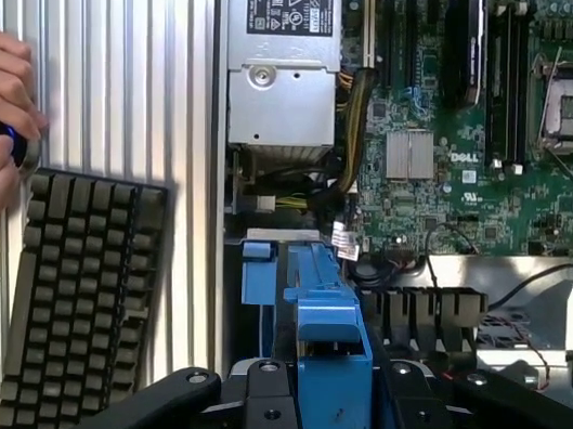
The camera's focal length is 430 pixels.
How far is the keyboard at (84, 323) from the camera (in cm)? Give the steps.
Actual size ≈ 12.1 cm
Edge pixels: (12, 312), (146, 333)
Size in pixels = √((146 - 12)² + (333 - 312)²) = 136 px
Depth = focal length × actual size / size in pixels = 430 × 12.1 / 136 = 38.3 cm
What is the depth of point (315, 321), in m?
0.12
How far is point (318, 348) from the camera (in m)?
0.12
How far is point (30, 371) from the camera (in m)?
0.39
